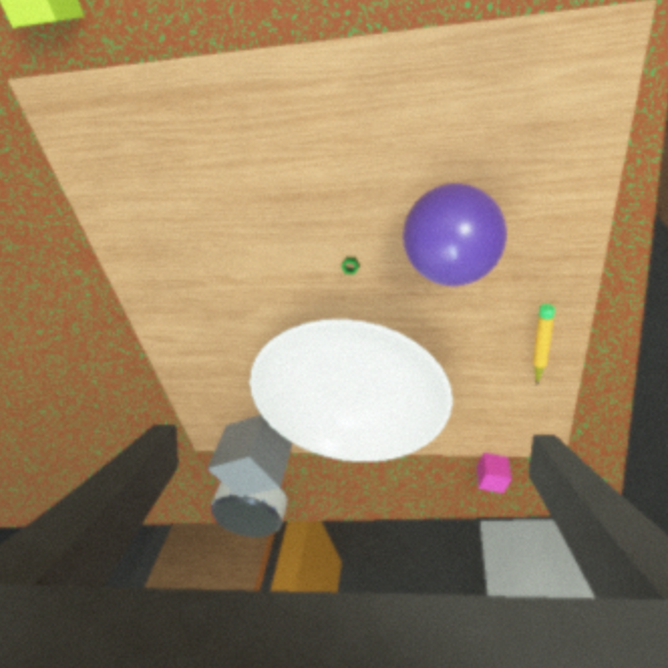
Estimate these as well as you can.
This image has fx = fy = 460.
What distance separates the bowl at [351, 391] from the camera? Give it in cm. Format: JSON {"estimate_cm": 44.7}
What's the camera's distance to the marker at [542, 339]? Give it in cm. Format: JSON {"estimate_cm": 36.2}
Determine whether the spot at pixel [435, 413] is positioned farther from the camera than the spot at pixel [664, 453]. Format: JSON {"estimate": false}
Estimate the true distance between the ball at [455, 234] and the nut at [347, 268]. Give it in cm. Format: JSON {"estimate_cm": 11.5}
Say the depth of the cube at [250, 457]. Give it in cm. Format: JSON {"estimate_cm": 45.7}
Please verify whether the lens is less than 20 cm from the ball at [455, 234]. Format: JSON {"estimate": false}
